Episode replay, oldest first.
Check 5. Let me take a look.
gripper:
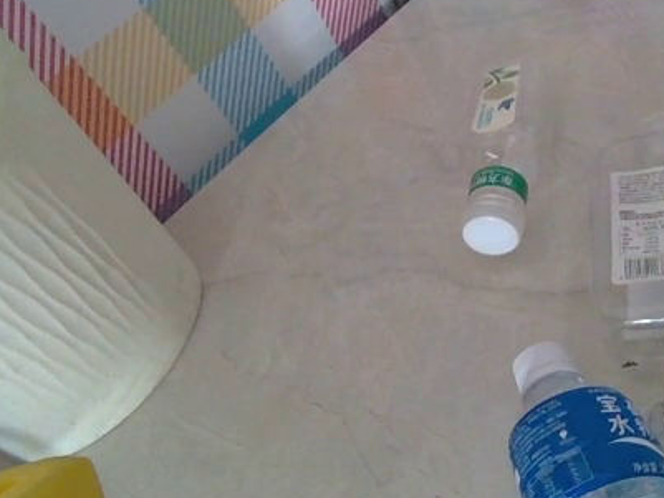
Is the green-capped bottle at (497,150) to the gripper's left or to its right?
Right.
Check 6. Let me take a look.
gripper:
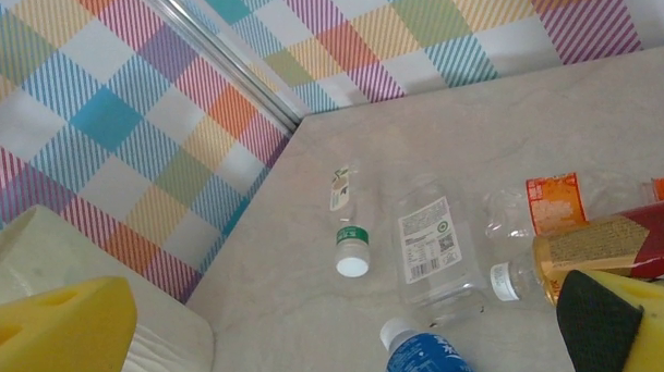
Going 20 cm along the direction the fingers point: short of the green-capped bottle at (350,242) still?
Yes.
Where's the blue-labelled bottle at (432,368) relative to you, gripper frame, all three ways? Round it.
7 cm right, 23 cm down and 15 cm forward.
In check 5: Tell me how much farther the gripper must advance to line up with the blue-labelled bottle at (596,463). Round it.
13 cm.
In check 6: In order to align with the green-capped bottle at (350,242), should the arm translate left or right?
Right.
